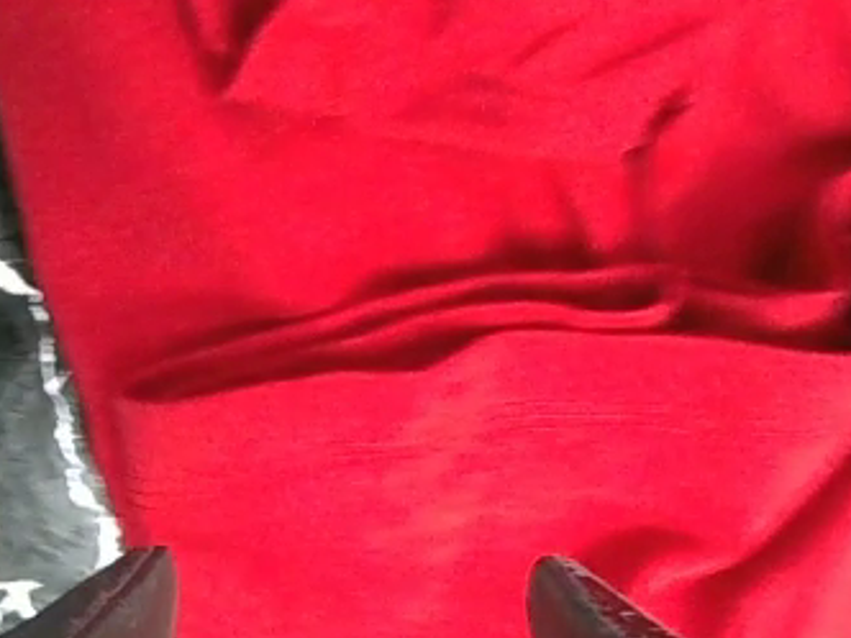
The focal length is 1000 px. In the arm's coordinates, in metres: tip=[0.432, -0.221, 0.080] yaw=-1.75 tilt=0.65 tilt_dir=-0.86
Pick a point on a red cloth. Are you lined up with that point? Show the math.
Red cloth: pixel (511, 198)
Spot straight below the gripper: (247, 472)
Gap right in the picture ≈ 0.055 m
Gap up in the picture ≈ 0.048 m
Picture right, in the arm's axes = (cos(yaw), sin(yaw)) = (cos(-1.75), sin(-1.75)) = (-0.178, -0.984)
Picture up, in the arm's axes = (-sin(yaw), cos(yaw)) = (0.984, -0.178)
Move = gap right * picture right + gap up * picture up = 0.055 * (-0.178, -0.984) + 0.048 * (0.984, -0.178) = (0.037, -0.063) m
Target = tip + move = (0.432, -0.221) + (0.037, -0.063) = (0.469, -0.284) m
Length of the move = sqrt(0.037^2 + (-0.063)^2) = 0.073 m
Lined up (within 0.02 m)? 0.073 >= 0.02, so no
